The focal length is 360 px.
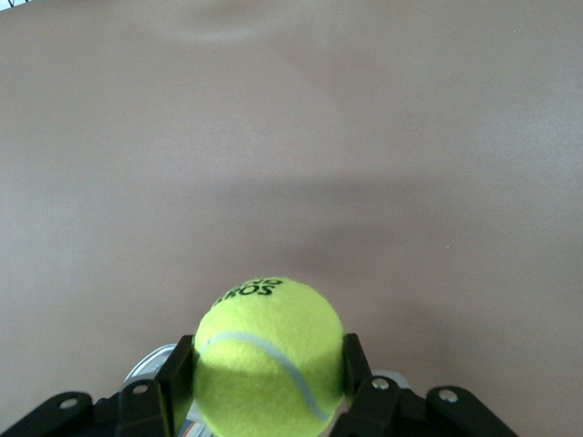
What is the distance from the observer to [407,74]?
384mm

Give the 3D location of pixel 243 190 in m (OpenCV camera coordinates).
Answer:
(-0.066, -0.039, 0.494)

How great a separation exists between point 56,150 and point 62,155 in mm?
21

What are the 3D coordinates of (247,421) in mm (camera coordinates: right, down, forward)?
(-15, 70, 120)

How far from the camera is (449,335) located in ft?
1.32

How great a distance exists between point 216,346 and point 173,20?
1.712ft

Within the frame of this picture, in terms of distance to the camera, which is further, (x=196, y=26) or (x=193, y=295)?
(x=193, y=295)

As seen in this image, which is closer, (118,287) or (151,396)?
(151,396)

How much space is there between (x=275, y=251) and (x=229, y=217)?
87 millimetres

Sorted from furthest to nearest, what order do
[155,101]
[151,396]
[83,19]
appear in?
[83,19], [155,101], [151,396]

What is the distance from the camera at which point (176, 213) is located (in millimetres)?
551

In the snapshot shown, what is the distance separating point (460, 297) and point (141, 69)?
1.796ft

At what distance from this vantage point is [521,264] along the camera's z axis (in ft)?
1.19

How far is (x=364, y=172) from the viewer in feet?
1.38

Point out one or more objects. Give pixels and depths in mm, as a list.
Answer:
- ball (270,357): 120 mm

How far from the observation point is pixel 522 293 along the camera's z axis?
366 mm

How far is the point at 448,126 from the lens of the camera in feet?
1.23

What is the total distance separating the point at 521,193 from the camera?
35.4 cm
